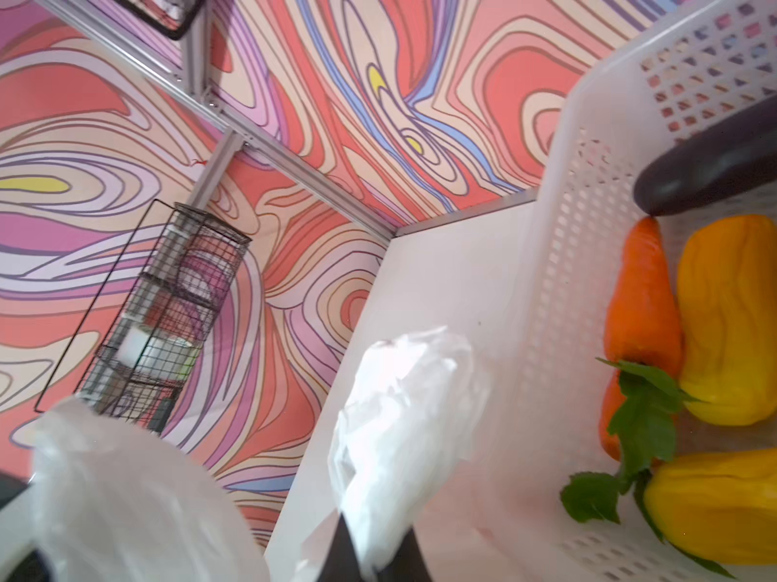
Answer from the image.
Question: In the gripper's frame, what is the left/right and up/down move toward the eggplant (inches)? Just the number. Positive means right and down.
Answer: 9.3, -2.1

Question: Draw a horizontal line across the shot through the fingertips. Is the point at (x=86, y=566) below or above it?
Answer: below

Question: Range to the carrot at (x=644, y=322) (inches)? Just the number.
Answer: 7.8

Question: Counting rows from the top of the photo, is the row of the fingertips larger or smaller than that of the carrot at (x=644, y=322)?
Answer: larger

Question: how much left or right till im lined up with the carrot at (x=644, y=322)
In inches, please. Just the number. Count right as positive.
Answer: 6.6

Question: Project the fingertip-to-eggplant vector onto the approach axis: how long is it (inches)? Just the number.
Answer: 7.0

